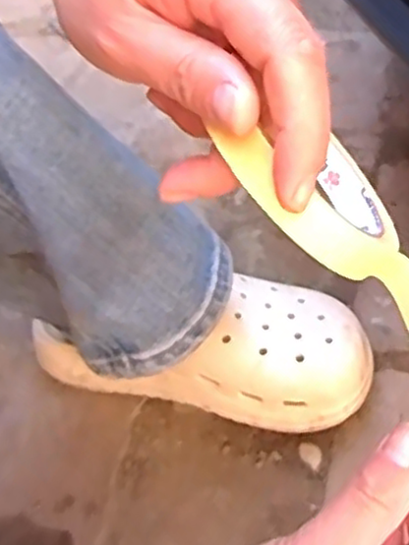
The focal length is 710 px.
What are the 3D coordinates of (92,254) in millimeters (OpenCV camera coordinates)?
(-57, -10, 378)

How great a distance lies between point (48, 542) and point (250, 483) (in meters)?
0.14

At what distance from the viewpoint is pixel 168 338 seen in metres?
0.42

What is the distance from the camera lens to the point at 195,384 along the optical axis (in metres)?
0.51

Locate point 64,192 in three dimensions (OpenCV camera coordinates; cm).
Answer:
(-6.6, -3.9, 34.8)

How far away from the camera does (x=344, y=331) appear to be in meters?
0.49

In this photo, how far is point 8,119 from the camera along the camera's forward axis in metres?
0.32

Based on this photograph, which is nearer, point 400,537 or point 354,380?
point 400,537

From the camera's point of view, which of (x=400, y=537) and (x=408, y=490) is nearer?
(x=408, y=490)

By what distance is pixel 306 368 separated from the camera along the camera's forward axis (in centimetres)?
48.0

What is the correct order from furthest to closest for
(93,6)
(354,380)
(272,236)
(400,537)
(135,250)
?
1. (272,236)
2. (354,380)
3. (135,250)
4. (400,537)
5. (93,6)

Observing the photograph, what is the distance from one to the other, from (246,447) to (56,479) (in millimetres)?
132

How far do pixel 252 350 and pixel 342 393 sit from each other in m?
0.07

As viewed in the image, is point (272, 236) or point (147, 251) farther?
point (272, 236)

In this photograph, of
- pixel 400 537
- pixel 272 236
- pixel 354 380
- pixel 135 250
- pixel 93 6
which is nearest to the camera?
pixel 93 6

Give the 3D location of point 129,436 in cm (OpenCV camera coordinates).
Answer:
(-5.2, 11.6, 53.7)

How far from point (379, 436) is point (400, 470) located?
27.4cm

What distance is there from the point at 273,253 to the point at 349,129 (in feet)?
0.59

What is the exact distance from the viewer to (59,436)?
543mm

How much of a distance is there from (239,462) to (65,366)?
15.1 cm

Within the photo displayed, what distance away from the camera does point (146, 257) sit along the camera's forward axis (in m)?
0.40

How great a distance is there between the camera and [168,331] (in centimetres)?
41.5

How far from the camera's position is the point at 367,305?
0.57 m
